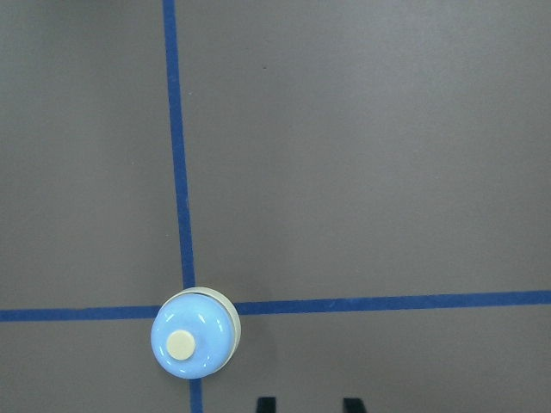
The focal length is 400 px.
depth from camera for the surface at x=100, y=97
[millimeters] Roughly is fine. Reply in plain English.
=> The surface at x=100, y=97 has a depth from the camera of 323 mm.
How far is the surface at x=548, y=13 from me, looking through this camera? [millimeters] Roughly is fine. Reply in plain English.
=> The camera sees the surface at x=548, y=13 at a depth of 284 mm.
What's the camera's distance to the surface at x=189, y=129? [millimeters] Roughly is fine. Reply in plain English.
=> The photo places the surface at x=189, y=129 at a depth of 314 mm.
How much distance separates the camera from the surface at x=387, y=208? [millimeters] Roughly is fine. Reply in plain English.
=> The estimated depth of the surface at x=387, y=208 from the camera is 294 mm.
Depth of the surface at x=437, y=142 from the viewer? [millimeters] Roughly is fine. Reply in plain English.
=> In camera coordinates, the surface at x=437, y=142 has a depth of 291 mm.
